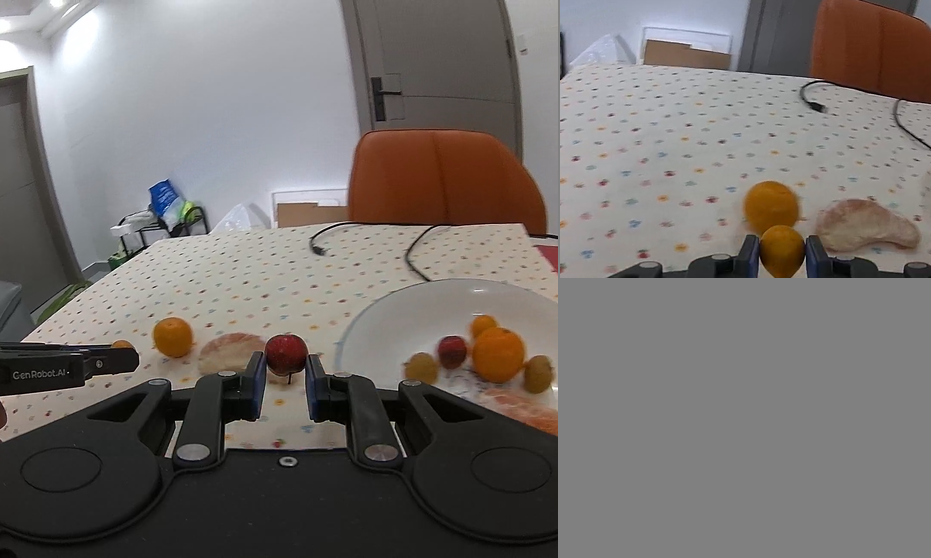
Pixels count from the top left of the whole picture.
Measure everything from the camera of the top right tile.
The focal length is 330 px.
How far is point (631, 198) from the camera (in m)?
0.23
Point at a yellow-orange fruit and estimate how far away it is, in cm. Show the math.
Pixel: (782, 252)
Edges: (765, 267), (799, 233)
Size in the image = √((799 − 765)² + (267 − 233)²) = 48 px
Physical size ≈ 2.1 cm
Depth = focal length × physical size ÷ size in the image = 330 × 2.1 ÷ 48 = 14.4 cm
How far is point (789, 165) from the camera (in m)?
0.31
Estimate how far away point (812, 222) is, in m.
0.25
